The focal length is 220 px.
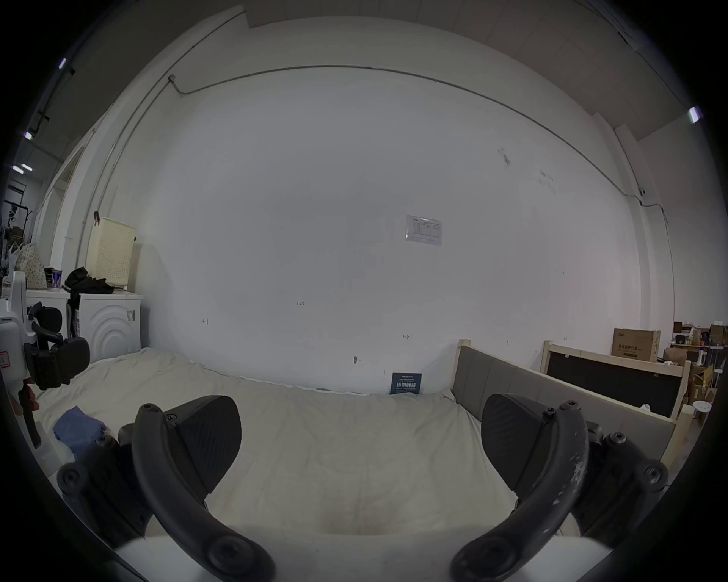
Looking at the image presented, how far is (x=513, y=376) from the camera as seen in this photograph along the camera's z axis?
2.072 feet

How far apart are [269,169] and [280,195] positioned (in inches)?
8.97

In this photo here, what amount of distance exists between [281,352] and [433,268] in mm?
1011

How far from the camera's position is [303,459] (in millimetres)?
497

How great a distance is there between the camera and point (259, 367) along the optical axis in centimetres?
112.5

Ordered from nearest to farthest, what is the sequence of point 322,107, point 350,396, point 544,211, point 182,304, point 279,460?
point 279,460 → point 350,396 → point 182,304 → point 322,107 → point 544,211

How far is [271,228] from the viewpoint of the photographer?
116.5 centimetres

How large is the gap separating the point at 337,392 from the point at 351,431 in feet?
1.375

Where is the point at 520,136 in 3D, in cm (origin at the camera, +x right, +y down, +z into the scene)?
(149.3, -148.4, 132.8)

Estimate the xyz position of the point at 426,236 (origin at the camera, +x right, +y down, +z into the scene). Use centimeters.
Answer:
(37.1, -33.1, 122.7)

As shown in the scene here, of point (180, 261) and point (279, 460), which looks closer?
point (279, 460)

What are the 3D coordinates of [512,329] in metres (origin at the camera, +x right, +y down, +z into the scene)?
(1.007, 0.257, 1.229)

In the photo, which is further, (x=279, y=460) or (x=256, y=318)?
(x=256, y=318)

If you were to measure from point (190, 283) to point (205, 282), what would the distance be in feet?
0.440

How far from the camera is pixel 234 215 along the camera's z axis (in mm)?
1152

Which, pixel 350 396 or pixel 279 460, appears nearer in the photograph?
pixel 279 460

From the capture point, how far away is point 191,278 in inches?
44.27

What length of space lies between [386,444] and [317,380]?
0.627 m

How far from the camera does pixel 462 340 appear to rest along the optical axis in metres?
1.144

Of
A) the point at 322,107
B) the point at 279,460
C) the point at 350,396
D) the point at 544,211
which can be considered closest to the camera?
the point at 279,460

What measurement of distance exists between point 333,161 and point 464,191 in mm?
892

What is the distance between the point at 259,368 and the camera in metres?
1.124

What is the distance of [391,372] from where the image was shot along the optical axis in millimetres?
1173
